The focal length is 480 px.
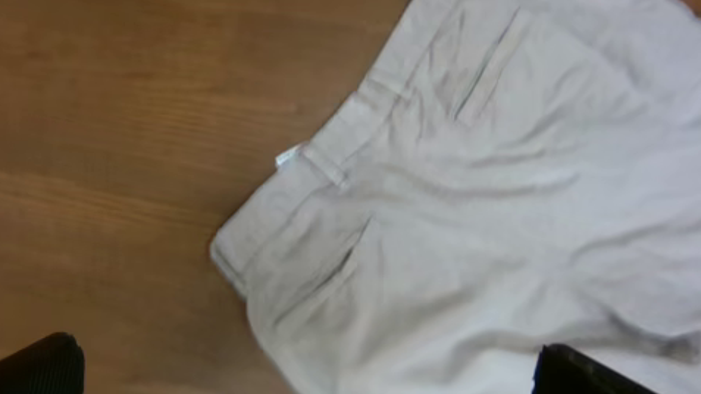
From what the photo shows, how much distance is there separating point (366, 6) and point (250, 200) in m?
0.23

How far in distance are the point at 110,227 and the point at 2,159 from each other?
12.6 centimetres

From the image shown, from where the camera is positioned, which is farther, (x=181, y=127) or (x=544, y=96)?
(x=544, y=96)

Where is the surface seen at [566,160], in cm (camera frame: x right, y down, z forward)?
(21.2, -3.6, 48.8)

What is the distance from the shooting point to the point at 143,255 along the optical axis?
43.8 cm

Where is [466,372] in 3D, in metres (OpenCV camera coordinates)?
(0.108, 0.166, 0.461)

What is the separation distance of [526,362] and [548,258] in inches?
4.00

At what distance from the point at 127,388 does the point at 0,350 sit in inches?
4.86

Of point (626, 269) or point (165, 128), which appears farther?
point (626, 269)

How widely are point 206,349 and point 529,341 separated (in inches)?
12.06

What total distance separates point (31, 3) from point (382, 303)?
1.495 feet

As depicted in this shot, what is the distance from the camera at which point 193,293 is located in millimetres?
440

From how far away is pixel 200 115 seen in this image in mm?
455

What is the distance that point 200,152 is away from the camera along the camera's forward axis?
17.78 inches

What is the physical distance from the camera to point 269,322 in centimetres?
44.5

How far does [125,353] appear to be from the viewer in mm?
428

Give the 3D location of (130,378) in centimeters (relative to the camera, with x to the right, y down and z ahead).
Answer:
(-20.5, 16.9, 42.7)

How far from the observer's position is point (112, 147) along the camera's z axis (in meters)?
0.44

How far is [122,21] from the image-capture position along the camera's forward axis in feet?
1.49

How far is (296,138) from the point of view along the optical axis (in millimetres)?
463
